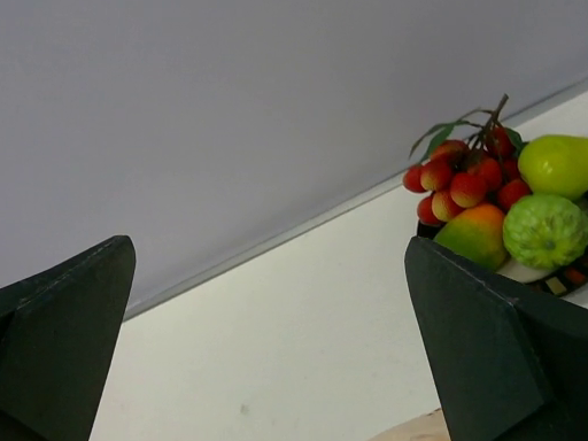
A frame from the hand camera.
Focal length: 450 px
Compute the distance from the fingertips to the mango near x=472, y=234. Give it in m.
About 0.402 m
